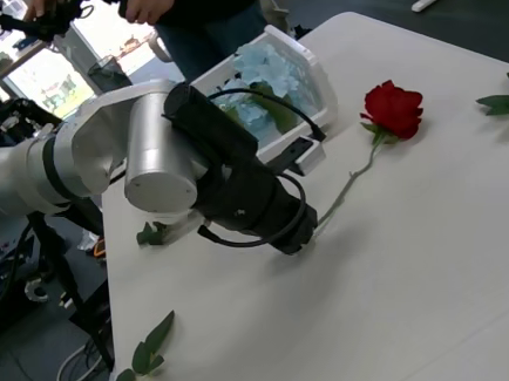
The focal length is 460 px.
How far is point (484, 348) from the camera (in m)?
0.429
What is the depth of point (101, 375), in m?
1.858
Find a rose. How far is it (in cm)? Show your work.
Position in the image: (392, 109)
Endpoints: (365, 96), (420, 120)
Span in the image = sqrt((420 - 365)^2 + (120 - 96)^2) = 60 px
True span: about 9.3 cm
Depth = focal length * true span / span in the image = 460 * 9.3 / 60 = 71.3 cm
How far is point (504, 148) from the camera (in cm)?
57.6
